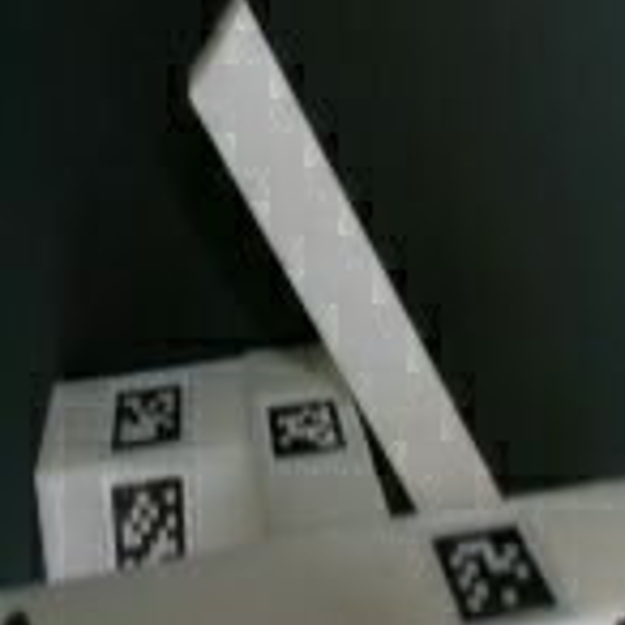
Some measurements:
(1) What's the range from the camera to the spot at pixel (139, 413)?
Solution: 19.9 centimetres.
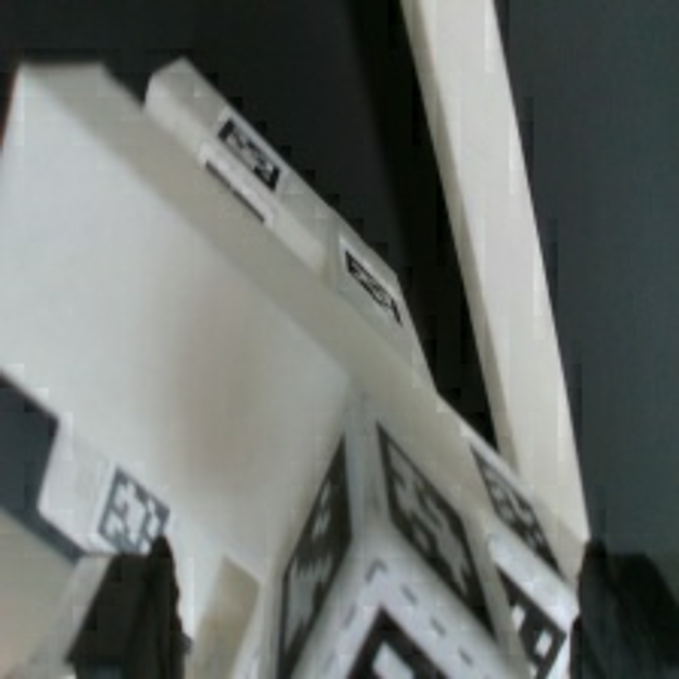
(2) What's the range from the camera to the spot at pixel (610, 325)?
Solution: 19.5 centimetres.
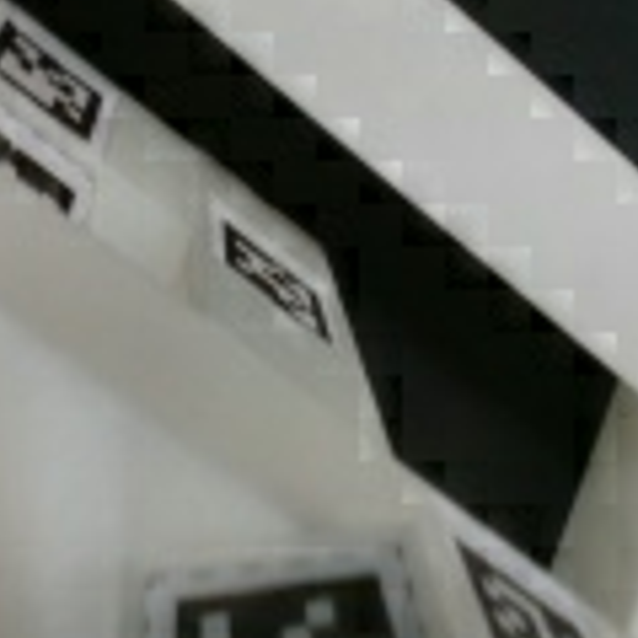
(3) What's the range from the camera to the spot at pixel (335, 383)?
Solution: 13.1 centimetres.
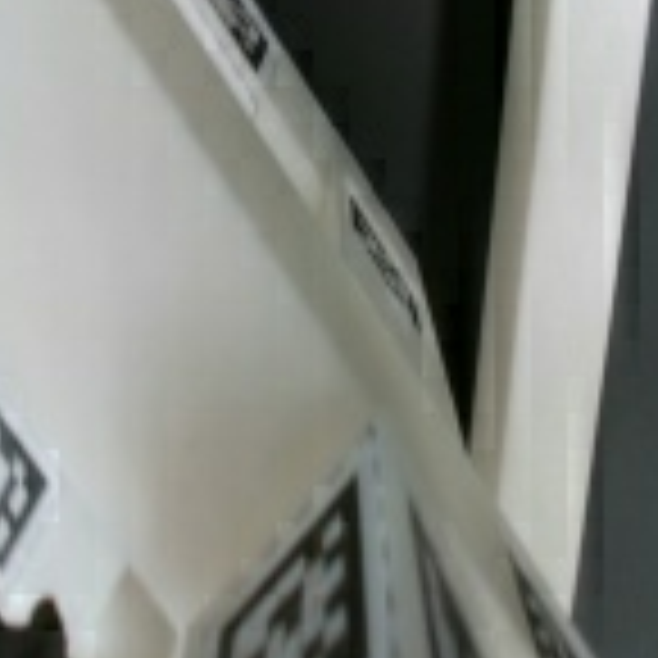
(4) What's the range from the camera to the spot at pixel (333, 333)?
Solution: 9.2 centimetres.
